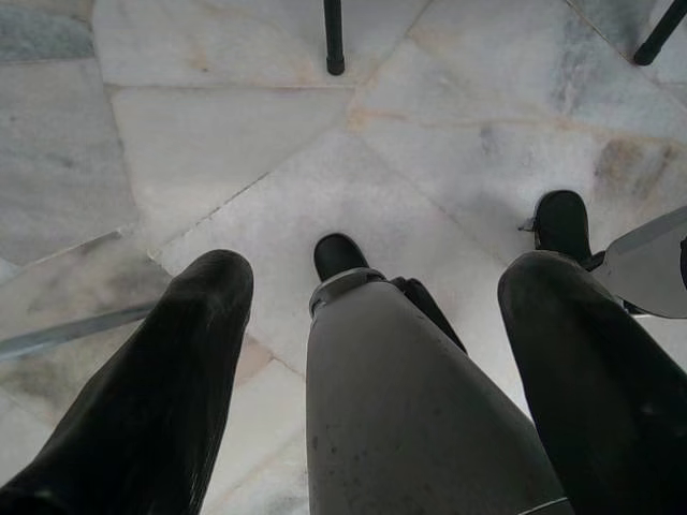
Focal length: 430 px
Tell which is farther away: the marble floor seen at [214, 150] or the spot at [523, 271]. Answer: The marble floor seen at [214, 150].
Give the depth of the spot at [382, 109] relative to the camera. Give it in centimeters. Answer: 57.3 cm.
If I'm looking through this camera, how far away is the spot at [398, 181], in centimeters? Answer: 58.7 cm.
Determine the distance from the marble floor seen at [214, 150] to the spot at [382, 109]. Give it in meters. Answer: 0.230 m.
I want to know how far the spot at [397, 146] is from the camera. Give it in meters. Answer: 0.580 m.
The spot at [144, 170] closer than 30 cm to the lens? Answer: No.
